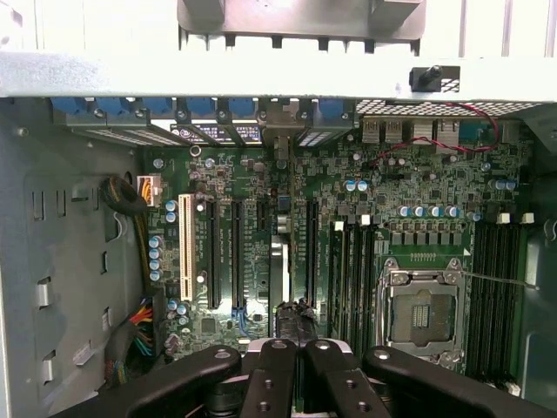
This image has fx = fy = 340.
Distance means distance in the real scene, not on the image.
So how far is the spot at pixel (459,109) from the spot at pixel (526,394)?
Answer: 0.255 metres
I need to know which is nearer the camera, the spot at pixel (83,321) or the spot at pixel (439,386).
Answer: the spot at pixel (439,386)
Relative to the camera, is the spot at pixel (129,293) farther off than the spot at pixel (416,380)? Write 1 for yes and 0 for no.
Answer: 1
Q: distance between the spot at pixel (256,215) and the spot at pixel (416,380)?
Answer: 0.208 metres
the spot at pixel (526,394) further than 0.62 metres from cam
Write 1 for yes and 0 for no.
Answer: 0
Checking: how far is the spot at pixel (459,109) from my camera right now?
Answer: 0.229 metres
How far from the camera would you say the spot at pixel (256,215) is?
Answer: 0.284 metres
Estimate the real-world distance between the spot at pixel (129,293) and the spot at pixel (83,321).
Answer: 0.062 metres
